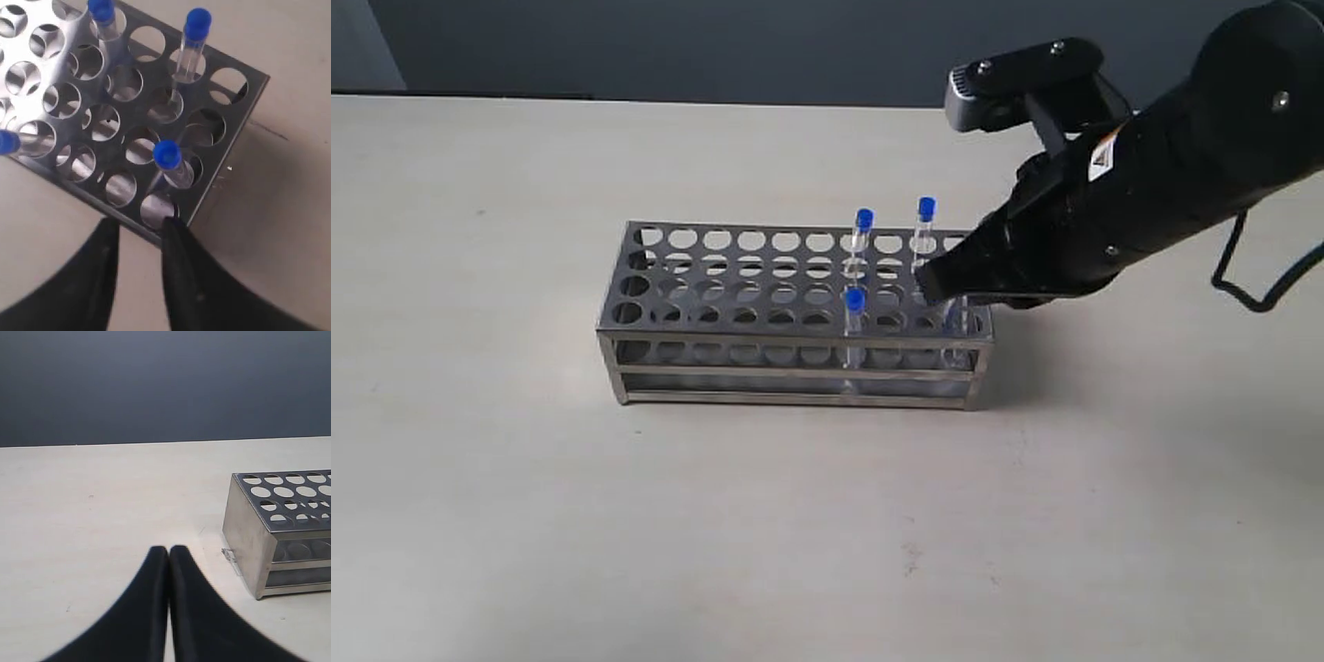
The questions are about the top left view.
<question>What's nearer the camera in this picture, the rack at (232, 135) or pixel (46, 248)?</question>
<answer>Going with the rack at (232, 135).</answer>
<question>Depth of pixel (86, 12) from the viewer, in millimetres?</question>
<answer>It's 194 mm away.</answer>
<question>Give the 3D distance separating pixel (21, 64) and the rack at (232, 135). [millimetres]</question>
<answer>Approximately 128 mm.</answer>
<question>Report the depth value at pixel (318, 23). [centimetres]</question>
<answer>It's 29.1 cm away.</answer>
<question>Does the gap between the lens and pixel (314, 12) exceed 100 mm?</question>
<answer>Yes</answer>
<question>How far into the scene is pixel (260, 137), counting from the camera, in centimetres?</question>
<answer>27.5 cm, roughly.</answer>
